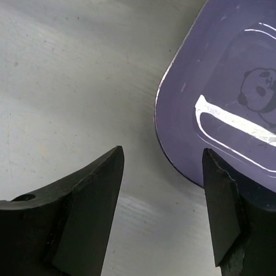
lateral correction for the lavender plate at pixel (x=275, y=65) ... right
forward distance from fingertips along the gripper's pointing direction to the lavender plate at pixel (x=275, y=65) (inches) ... 2.8
